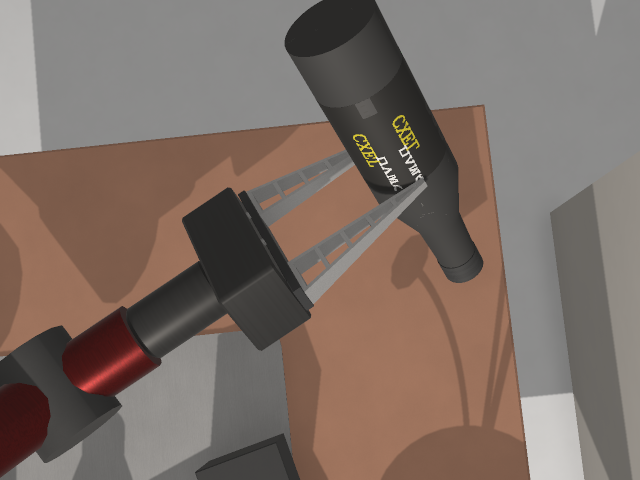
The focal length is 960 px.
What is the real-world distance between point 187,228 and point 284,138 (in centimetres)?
14.4

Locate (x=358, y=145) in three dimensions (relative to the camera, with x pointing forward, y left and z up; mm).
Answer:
(602, -24, 59)

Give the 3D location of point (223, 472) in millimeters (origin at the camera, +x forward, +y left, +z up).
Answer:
(663, 66, -160)

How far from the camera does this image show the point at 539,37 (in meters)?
1.63

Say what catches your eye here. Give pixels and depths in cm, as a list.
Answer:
- bottle (384, 121): 58.6 cm

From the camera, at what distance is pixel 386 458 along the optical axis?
0.73 m

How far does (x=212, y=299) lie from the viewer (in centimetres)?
62.6

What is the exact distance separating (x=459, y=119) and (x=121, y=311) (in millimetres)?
306

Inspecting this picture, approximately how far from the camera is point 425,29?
1.64m

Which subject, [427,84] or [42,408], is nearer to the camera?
[42,408]

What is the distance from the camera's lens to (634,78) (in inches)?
63.70

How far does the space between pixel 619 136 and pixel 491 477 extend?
1018mm

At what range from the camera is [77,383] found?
622 mm

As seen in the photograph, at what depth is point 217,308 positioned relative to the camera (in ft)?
2.07

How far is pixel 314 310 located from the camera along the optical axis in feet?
2.45

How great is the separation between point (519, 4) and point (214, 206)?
1129mm

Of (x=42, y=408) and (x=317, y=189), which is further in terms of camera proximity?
(x=317, y=189)

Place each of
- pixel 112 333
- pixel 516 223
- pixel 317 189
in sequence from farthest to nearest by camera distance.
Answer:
1. pixel 516 223
2. pixel 317 189
3. pixel 112 333
